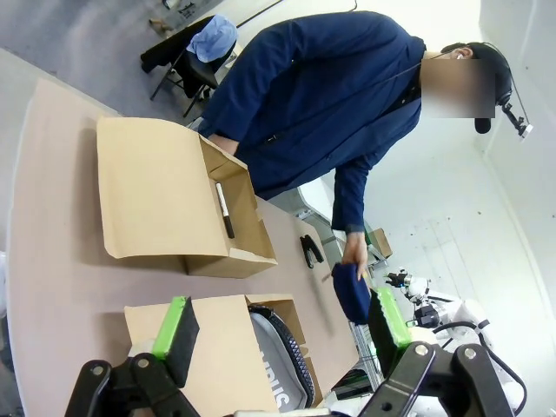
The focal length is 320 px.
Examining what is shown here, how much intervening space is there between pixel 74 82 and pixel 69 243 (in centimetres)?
149.0

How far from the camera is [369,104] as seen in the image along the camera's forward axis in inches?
30.38

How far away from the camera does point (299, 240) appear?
106.1cm

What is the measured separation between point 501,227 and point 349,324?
2745 millimetres

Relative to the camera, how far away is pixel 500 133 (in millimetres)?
2554

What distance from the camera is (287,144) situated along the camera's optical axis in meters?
0.841

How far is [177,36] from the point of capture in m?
1.875

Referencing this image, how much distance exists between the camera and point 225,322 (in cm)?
41.5

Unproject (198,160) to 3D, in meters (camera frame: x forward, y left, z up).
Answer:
(0.513, 0.133, 0.089)

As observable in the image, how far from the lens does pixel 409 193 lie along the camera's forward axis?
3.506m

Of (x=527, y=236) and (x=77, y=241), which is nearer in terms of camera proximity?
(x=77, y=241)

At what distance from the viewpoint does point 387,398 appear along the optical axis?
7.2cm

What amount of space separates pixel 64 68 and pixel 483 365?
1889mm

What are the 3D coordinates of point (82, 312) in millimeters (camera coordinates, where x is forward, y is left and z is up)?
(304, 226, -115)

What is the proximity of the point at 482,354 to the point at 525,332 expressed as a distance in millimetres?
3630

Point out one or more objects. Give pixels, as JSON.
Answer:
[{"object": "slim pen", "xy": [224, 209]}]

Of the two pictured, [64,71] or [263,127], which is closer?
[263,127]

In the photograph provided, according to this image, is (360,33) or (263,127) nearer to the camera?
(360,33)
